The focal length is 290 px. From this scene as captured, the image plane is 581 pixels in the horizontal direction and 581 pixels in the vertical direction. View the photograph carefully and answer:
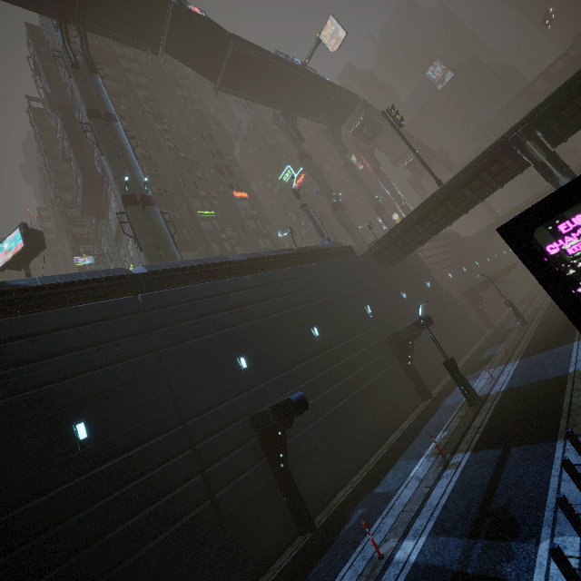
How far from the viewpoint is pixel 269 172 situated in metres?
48.0

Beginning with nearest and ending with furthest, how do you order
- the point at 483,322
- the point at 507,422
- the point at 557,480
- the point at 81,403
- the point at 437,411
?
the point at 557,480, the point at 81,403, the point at 507,422, the point at 437,411, the point at 483,322

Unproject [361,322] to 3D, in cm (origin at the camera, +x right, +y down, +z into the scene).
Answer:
(516, 233, 2103)

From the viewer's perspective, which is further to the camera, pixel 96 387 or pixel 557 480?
pixel 96 387

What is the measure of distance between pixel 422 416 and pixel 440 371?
23.9ft

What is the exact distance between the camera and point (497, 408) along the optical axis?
13.1 meters

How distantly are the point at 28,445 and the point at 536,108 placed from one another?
92.1ft

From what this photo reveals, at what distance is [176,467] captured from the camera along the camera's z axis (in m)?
10.6

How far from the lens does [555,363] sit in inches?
574

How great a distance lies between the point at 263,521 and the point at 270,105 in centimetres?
4513

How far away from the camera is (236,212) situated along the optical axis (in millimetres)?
35250

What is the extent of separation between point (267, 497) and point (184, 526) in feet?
11.0

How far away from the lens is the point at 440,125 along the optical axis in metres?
75.6

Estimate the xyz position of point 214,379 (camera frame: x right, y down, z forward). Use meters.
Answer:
(-3.45, 4.03, 13.21)

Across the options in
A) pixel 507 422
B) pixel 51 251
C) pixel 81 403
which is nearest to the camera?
pixel 81 403

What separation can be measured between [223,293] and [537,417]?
14.5 metres

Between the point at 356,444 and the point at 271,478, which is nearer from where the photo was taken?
the point at 271,478

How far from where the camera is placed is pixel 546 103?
16.9 m

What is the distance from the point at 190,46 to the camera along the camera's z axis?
30750 mm

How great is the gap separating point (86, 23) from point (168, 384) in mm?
34117

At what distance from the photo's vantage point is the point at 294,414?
34.7 feet

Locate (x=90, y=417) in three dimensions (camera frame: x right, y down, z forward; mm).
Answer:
(-7014, 4438, 10180)

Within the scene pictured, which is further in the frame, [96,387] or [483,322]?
[483,322]
